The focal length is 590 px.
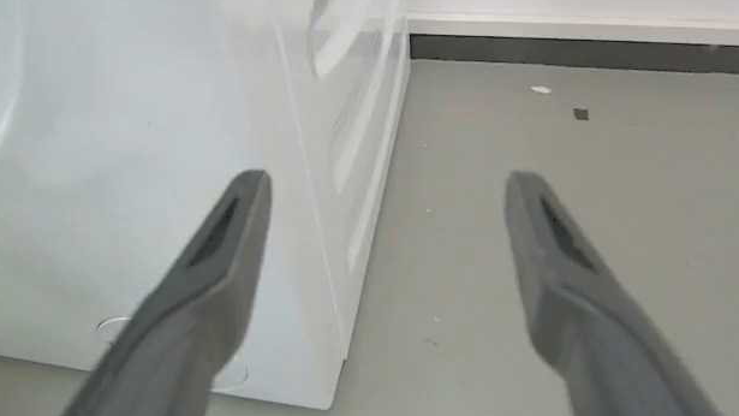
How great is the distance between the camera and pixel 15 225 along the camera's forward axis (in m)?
0.347

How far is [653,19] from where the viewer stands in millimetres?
710

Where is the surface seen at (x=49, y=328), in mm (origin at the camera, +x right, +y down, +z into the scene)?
(-244, 91, 457)

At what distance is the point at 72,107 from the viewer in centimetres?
25.8

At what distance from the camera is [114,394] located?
0.068 metres

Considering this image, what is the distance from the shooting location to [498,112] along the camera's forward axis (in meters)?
0.739

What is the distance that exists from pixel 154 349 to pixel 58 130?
23.7cm

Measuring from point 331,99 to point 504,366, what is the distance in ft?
0.926

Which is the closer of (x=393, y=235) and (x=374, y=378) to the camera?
(x=374, y=378)

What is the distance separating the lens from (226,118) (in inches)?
9.76

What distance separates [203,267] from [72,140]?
8.87 inches

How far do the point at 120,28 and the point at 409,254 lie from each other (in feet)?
1.384

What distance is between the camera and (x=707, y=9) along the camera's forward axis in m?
0.688

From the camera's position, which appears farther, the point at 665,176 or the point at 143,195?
the point at 665,176

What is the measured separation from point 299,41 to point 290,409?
32.6 centimetres

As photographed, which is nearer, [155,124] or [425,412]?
[155,124]

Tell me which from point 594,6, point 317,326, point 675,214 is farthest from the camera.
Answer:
point 594,6

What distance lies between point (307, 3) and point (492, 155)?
41.4 centimetres

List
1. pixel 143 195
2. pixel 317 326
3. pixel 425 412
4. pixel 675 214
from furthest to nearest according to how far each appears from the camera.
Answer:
pixel 675 214
pixel 425 412
pixel 317 326
pixel 143 195

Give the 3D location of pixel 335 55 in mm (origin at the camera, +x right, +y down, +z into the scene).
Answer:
(-23, -102, 390)

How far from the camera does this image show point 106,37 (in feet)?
0.741

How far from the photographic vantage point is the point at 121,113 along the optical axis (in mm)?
256

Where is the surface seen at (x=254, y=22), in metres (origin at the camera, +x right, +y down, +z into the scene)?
(-0.049, -0.079, 0.245)
